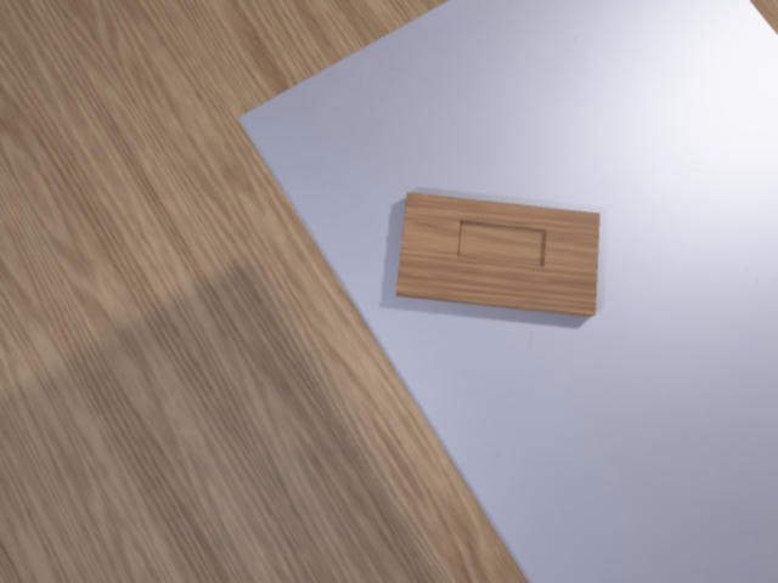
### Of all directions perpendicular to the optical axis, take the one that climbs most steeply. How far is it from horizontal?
About 11 degrees

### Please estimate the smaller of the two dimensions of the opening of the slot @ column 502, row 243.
About 4.1 centimetres

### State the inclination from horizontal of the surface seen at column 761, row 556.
About 0 degrees

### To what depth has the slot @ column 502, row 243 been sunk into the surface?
About 0.5 centimetres

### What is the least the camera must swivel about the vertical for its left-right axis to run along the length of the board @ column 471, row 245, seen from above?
About 6 degrees

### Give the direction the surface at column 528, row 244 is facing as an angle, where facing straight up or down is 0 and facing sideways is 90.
About 0 degrees

